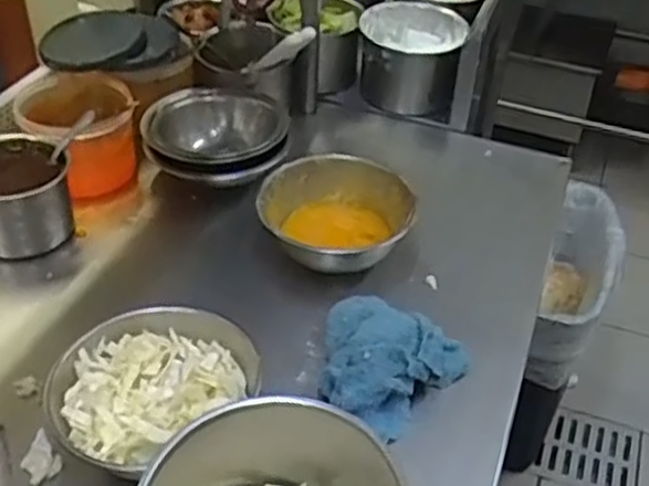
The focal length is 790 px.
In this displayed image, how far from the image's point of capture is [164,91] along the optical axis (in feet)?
3.562

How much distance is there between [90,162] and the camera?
0.976 metres

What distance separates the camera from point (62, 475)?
0.660 meters

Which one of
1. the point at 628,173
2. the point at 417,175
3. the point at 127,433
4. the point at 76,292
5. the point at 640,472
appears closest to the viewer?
the point at 127,433

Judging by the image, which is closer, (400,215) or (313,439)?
(313,439)

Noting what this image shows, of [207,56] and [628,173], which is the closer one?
[207,56]

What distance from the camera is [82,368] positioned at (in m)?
0.683

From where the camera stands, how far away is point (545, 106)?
236.3cm

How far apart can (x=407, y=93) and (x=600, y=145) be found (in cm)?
136.6

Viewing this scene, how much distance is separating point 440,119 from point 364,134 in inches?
4.34

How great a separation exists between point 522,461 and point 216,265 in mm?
974

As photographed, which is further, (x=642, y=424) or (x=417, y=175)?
(x=642, y=424)

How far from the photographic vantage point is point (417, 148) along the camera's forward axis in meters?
1.122

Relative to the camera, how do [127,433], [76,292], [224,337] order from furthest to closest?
[76,292] → [224,337] → [127,433]

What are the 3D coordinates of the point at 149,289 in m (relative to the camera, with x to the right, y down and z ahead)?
(-0.215, 0.058, 0.984)

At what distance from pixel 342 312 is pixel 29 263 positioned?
1.209 ft

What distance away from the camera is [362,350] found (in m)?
0.705

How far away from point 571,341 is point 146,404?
901 millimetres

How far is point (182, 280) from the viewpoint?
100.6cm

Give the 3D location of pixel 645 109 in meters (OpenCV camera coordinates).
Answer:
(0.944, -0.393, 2.275)

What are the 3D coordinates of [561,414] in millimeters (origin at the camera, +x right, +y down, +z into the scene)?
(546, 397, 1793)

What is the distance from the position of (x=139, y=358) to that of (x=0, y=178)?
336mm

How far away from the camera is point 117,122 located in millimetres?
927
